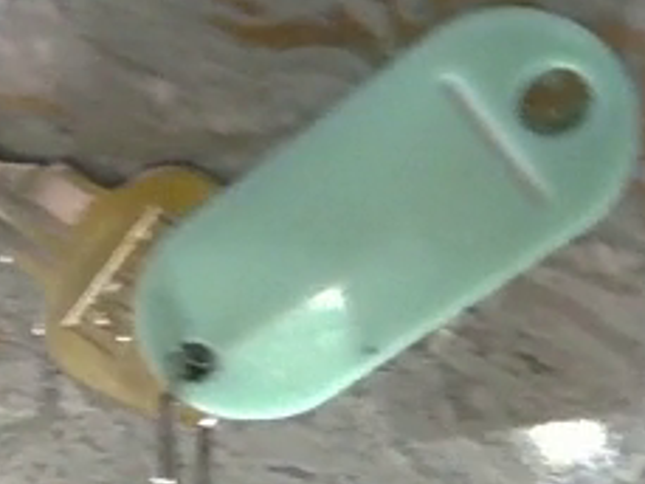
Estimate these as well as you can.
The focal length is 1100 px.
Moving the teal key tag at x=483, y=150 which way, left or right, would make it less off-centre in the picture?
Left
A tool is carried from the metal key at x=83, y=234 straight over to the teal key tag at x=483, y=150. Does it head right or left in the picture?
Right
